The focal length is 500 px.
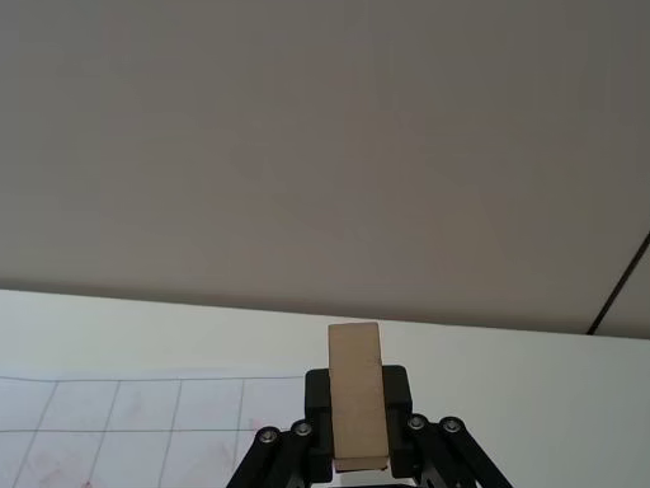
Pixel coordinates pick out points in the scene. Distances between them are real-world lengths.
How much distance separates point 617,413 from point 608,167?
15.1 centimetres

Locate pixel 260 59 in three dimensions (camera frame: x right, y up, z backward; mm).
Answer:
(-27, 79, -217)

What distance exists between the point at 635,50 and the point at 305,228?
0.177 meters

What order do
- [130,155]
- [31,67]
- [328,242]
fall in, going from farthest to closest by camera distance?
[328,242]
[130,155]
[31,67]

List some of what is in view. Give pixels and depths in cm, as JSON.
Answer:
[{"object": "stamp", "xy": [354, 393], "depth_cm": 16.1}]

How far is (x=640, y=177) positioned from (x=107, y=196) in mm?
281

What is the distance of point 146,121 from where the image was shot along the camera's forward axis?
0.249 m

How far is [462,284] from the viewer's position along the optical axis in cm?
30.3

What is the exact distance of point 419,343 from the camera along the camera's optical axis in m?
0.316

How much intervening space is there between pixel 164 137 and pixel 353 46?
0.108 metres

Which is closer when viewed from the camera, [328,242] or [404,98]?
[404,98]

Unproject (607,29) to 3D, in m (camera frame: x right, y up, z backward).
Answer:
(0.108, 0.082, -0.188)

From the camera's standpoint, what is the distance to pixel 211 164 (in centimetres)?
26.3

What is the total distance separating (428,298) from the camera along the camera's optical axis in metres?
0.317

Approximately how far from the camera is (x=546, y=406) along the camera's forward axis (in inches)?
11.33

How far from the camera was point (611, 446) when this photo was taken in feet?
0.894

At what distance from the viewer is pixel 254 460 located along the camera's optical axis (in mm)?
142

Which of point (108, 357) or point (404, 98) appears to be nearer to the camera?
point (404, 98)
